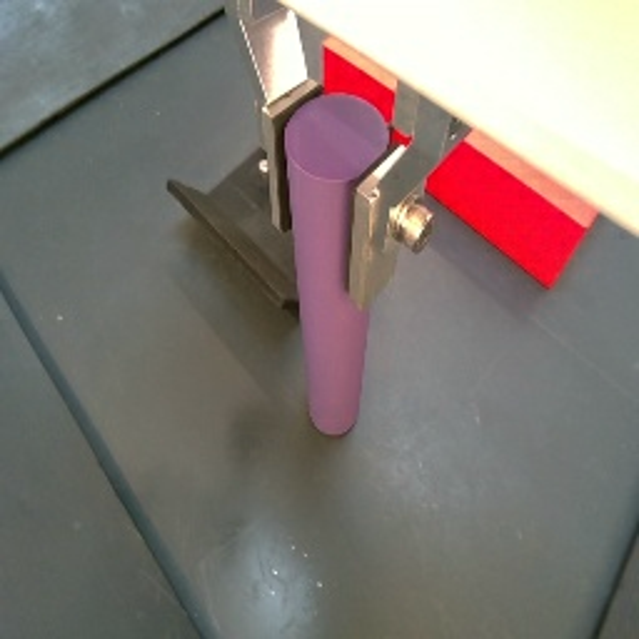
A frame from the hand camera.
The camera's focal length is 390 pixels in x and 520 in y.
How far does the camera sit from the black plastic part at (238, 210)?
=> The range from the camera to the black plastic part at (238, 210) is 12.1 inches.
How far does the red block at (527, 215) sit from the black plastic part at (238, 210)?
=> The segment joining the black plastic part at (238, 210) and the red block at (527, 215) has a length of 8.3 inches.
